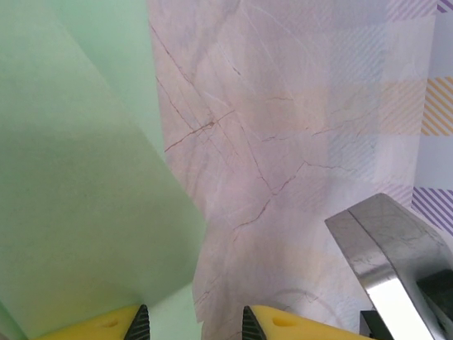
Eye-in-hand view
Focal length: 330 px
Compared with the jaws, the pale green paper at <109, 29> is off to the left.
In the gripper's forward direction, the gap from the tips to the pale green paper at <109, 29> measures 0.7 in.
